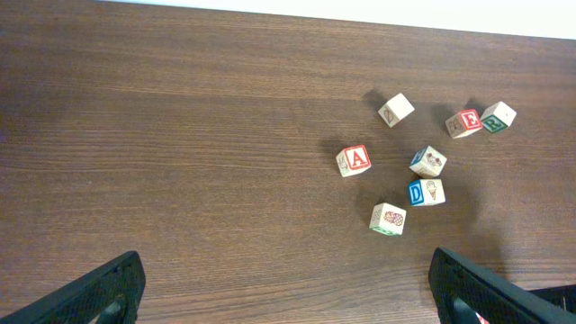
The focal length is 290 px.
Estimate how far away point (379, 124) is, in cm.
42.9
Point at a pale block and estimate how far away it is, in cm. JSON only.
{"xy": [389, 215], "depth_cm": 35.4}
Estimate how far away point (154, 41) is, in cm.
40.9
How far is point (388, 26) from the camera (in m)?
0.493
